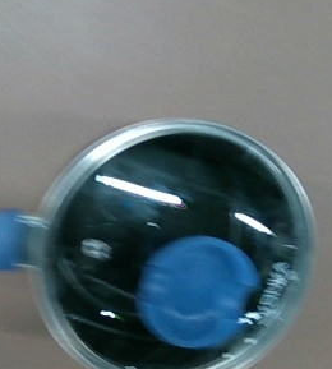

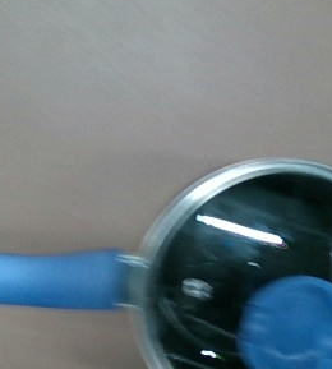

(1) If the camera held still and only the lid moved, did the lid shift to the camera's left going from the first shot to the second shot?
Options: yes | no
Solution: no
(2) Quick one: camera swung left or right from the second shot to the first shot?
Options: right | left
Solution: right
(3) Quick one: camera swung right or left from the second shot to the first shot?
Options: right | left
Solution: right
